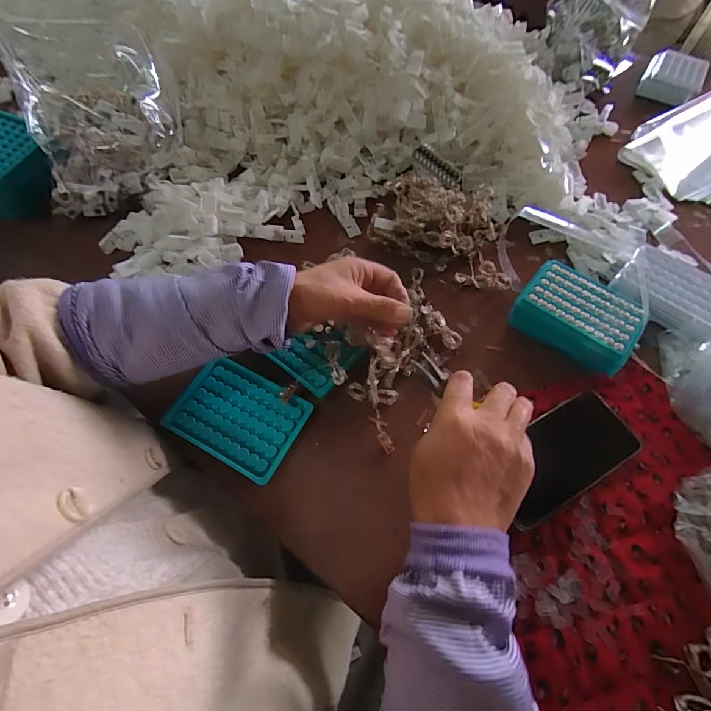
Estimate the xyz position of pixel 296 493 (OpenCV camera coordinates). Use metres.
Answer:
(-0.061, 0.143, 0.367)

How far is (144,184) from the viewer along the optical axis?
1.738 ft

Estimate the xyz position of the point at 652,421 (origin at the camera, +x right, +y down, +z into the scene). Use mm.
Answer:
(330, 73, 392)

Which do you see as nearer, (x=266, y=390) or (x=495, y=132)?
(x=266, y=390)

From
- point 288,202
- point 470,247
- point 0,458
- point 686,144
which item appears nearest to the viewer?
point 0,458

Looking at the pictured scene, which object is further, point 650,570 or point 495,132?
point 495,132

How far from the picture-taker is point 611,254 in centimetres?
49.7

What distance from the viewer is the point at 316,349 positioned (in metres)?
0.410

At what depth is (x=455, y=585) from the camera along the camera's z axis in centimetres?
21.2

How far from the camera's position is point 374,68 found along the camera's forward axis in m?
0.536

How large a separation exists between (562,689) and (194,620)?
28.7 cm

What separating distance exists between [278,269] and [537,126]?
20.17 inches

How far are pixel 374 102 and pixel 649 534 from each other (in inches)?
25.30

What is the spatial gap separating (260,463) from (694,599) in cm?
41.0

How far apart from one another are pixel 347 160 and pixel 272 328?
0.371m

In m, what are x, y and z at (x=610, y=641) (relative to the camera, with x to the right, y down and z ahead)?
(0.211, 0.236, 0.292)

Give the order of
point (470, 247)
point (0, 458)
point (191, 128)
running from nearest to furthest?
point (0, 458)
point (470, 247)
point (191, 128)

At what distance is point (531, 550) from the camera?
1.061ft

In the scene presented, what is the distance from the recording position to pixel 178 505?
0.350m

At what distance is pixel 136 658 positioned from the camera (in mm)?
187

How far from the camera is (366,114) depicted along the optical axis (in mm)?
548

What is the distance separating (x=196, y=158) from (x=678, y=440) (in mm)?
745

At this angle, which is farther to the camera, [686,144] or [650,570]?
[686,144]
